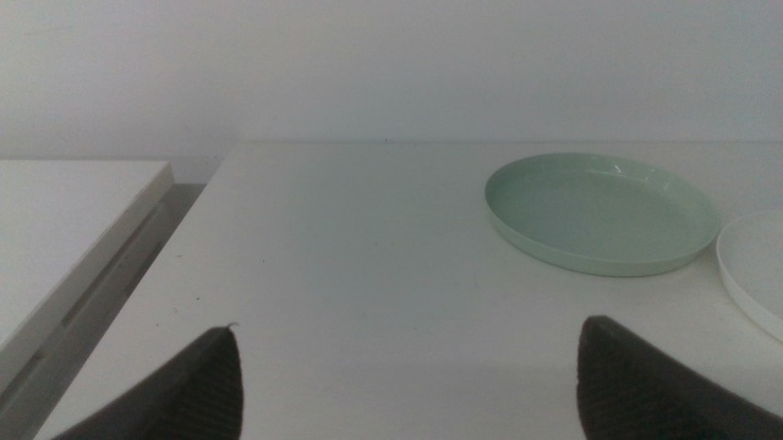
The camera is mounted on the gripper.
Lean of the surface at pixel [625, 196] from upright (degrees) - 88°
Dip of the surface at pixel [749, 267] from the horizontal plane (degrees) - 2°
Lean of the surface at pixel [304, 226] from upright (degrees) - 90°
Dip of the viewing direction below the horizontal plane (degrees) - 31°
